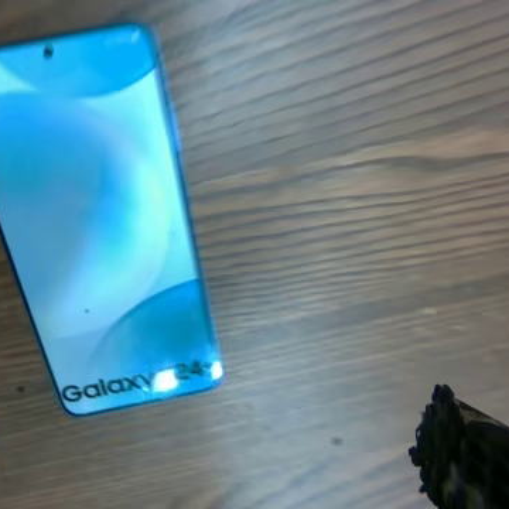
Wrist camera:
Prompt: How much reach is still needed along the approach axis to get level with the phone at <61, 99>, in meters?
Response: Roughly 0.101 meters

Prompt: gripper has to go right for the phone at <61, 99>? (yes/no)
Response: No

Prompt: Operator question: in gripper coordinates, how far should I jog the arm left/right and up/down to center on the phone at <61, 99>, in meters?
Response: Left 0.053 meters / up 0.050 meters

